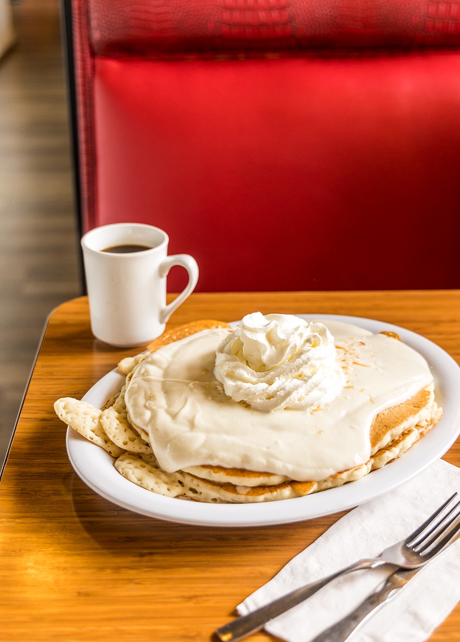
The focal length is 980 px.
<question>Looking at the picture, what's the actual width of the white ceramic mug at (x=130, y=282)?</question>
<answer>10 cm</answer>
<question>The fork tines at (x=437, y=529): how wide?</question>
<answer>2 cm</answer>
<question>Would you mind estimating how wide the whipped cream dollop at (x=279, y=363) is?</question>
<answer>9 cm</answer>
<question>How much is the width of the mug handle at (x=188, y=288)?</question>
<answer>3 cm</answer>
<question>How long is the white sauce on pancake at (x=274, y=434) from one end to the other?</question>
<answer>21 cm</answer>
